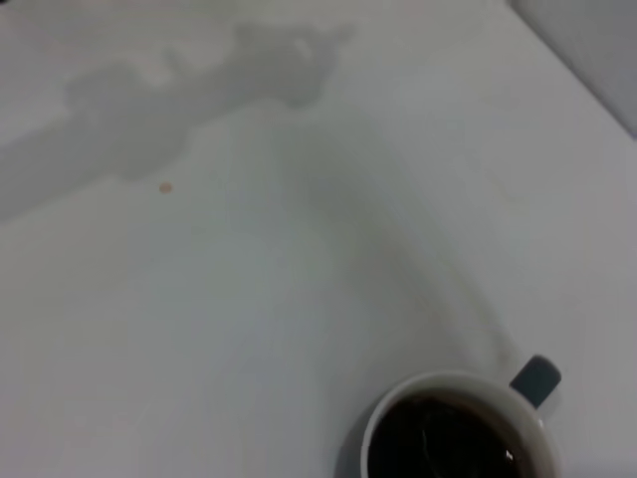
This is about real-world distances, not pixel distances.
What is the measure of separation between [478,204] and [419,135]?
0.07 metres

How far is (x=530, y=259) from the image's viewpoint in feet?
1.27

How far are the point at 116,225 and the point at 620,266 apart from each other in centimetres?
32.0

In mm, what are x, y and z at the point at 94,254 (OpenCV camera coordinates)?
(-141, 9, 370)

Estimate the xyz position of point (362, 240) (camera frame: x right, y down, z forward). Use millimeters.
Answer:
(24, 0, 386)

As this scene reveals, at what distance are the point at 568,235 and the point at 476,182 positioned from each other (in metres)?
0.07

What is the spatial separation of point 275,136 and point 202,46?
0.10m

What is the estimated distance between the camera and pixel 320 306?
1.187 ft

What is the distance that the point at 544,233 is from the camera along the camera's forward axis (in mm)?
397

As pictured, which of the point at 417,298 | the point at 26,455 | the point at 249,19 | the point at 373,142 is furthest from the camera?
the point at 249,19

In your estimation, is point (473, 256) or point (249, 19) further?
point (249, 19)

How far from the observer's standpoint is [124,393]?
329mm

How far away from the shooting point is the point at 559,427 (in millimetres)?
333

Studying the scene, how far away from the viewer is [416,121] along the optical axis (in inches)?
17.32

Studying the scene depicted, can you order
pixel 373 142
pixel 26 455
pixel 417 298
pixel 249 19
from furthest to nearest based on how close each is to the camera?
pixel 249 19 > pixel 373 142 > pixel 417 298 > pixel 26 455

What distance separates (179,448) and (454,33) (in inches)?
14.64

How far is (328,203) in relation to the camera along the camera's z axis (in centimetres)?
40.0

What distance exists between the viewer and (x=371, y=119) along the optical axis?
43.8cm

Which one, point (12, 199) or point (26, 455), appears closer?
point (26, 455)

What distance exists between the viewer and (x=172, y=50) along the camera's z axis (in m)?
0.46

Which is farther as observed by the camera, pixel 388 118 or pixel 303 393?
pixel 388 118

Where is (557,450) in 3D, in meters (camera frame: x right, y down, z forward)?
(0.125, 0.113, 0.327)

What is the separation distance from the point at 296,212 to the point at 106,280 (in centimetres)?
12.4
